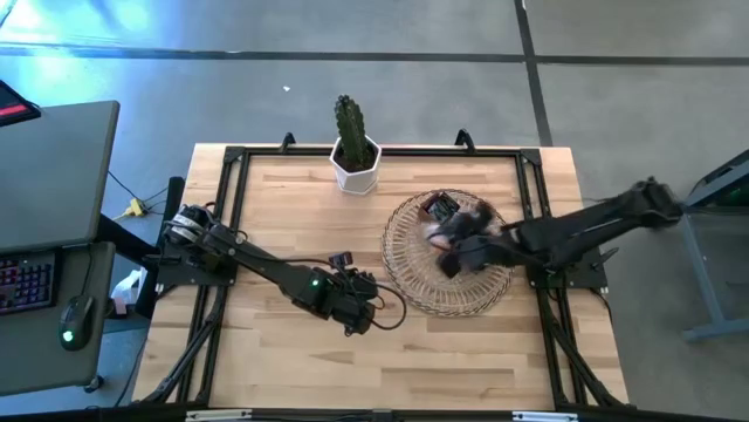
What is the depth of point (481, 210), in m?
0.845
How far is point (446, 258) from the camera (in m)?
0.801
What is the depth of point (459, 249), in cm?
82.8
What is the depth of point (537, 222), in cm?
71.5
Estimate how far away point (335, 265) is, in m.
0.847
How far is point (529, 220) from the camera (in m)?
0.720
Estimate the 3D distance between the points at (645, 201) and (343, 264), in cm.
61.6
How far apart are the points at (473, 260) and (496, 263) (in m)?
0.051
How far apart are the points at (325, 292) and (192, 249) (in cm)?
25.6
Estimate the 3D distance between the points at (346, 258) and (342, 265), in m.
0.019
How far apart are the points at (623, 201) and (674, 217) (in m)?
0.114
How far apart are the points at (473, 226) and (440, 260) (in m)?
0.100
